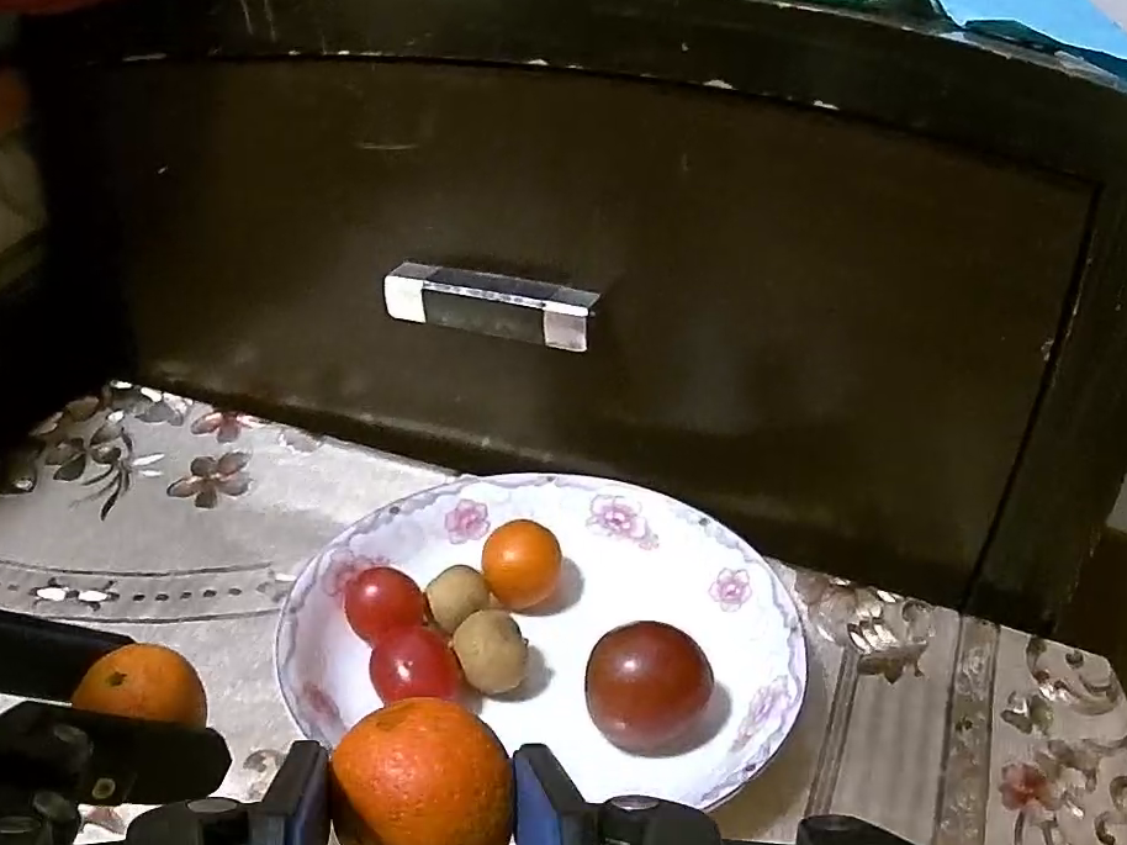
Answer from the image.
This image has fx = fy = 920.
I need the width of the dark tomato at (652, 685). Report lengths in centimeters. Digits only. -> 4.0
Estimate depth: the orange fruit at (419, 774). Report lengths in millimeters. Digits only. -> 126
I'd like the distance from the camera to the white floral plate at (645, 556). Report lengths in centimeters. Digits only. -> 35.3
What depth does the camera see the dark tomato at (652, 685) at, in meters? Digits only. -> 0.272
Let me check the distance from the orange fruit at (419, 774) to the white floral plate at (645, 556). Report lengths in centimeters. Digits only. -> 24.5
